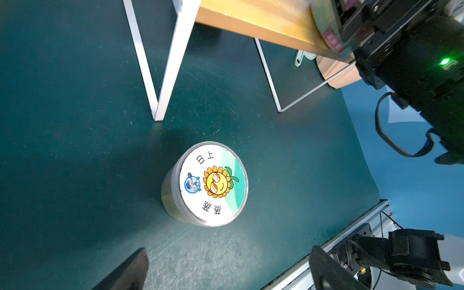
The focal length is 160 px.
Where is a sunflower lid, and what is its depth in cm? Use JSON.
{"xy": [213, 182], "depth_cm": 16.1}
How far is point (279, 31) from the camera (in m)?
0.151
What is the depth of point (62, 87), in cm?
18.4
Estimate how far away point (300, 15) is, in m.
0.180
